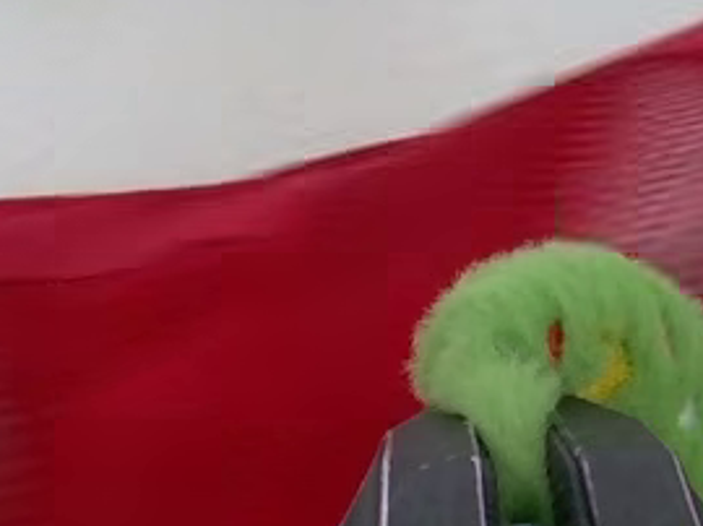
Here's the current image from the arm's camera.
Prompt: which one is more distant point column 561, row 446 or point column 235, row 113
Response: Point column 235, row 113

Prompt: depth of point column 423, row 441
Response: 8.0 cm

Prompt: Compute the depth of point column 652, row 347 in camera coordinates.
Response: 10.1 cm

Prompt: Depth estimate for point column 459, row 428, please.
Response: 8.2 cm

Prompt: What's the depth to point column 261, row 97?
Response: 26.5 cm

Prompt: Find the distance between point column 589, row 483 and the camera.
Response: 7.1 cm

